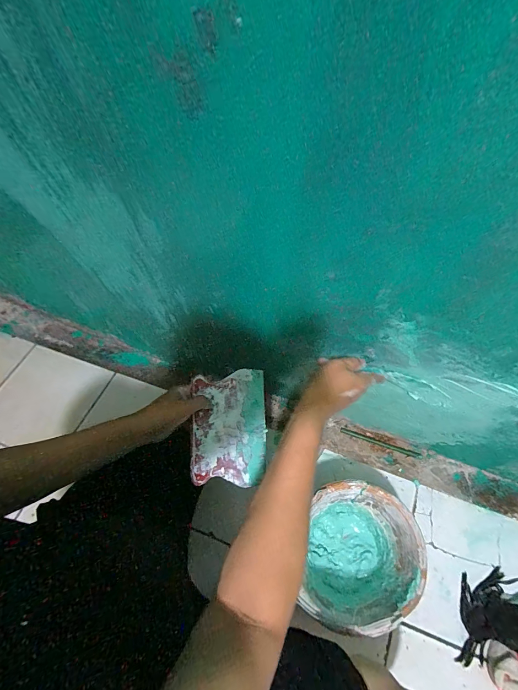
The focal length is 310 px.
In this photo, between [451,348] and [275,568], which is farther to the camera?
[451,348]

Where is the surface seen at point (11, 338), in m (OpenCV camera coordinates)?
(-0.816, -0.003, 1.127)

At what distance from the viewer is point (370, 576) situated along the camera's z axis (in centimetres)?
58.8

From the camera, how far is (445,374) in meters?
0.457

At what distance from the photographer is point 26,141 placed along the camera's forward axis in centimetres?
42.0

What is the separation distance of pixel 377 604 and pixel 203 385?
518 mm

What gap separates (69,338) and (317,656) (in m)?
1.094

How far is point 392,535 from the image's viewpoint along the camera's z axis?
57.8cm

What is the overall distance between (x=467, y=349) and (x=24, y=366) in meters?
1.250

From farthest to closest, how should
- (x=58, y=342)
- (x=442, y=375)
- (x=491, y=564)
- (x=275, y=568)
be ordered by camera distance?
(x=58, y=342) > (x=491, y=564) > (x=442, y=375) > (x=275, y=568)

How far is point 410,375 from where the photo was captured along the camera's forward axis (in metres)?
0.489

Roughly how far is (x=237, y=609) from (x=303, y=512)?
11.0 centimetres

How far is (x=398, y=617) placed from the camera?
445mm

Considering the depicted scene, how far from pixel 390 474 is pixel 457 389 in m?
0.363

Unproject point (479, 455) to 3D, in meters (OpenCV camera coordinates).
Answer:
(0.526, 0.267, 0.659)

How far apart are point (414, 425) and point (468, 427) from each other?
117 millimetres

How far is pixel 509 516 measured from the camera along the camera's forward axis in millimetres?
648

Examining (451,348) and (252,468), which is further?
(252,468)

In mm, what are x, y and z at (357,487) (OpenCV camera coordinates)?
(198, 288, 568)

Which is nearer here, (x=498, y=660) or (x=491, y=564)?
(x=498, y=660)

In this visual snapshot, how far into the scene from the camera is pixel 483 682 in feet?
1.603

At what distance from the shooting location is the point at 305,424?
1.209ft

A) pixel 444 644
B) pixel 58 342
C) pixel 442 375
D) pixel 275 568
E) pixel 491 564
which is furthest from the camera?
pixel 58 342
